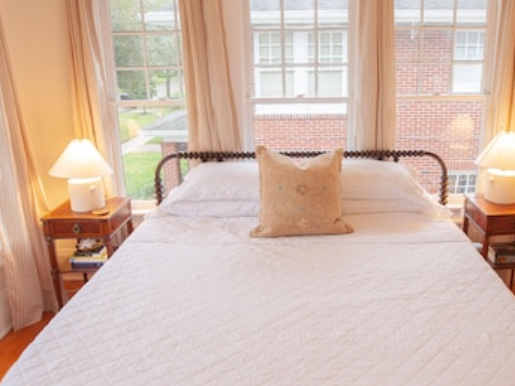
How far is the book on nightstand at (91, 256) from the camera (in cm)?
279.1
